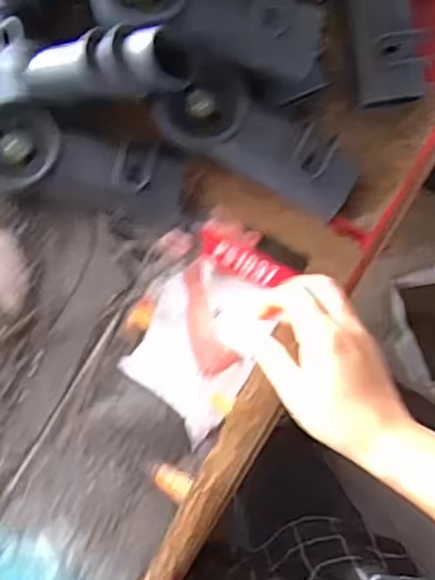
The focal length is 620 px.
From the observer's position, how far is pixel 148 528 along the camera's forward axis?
1.573ft

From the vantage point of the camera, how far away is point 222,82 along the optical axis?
0.459 meters

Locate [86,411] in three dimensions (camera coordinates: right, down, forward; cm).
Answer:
(-10.3, 9.6, 49.0)

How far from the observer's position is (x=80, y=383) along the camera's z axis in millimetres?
494

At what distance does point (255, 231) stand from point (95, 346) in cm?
15.9

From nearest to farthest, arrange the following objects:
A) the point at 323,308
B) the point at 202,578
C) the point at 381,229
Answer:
the point at 323,308 < the point at 381,229 < the point at 202,578

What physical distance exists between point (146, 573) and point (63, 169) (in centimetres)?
31.2

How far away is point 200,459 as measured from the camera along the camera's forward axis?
48.4 cm

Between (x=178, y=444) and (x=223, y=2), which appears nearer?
(x=223, y=2)

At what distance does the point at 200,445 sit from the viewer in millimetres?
485

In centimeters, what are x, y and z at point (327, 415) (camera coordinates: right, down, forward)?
(6.8, 7.8, 39.6)

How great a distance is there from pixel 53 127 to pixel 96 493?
0.924 ft

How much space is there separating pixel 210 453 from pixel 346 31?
1.153ft

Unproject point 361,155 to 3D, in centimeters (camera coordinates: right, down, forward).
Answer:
(11.4, -10.8, 49.9)

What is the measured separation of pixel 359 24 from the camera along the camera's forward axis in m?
0.486

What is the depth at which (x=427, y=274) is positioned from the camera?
74.1 centimetres

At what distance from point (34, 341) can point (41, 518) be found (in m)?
0.136

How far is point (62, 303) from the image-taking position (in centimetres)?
50.0

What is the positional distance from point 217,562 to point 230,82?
0.435 meters

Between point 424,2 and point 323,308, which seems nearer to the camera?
point 323,308

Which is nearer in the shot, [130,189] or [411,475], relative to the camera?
[411,475]

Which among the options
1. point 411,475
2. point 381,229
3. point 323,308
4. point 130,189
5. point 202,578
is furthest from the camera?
point 202,578

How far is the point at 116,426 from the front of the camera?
488mm
